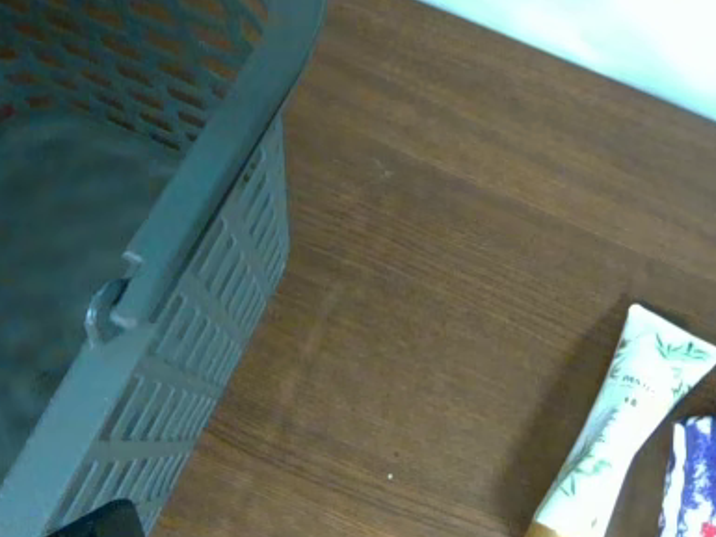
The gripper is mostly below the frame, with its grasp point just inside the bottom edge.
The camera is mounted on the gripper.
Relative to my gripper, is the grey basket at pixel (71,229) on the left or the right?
Left
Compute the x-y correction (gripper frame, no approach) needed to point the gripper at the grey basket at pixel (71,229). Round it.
Left by 27 cm and down by 6 cm
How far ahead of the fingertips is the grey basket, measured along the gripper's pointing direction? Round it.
34 cm
